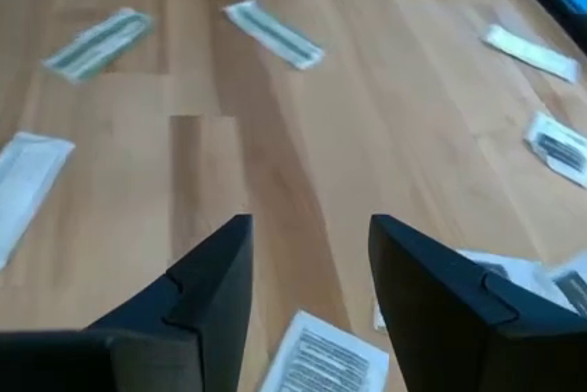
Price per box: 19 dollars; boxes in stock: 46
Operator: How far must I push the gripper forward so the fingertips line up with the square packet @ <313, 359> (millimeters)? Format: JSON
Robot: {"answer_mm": 70}
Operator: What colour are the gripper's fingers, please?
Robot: The gripper's fingers are black.
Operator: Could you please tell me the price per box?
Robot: The price per box is 19 dollars.
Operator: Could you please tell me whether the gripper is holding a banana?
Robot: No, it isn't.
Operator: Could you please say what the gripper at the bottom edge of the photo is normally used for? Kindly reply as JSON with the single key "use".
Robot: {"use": "grasping and holding objects"}
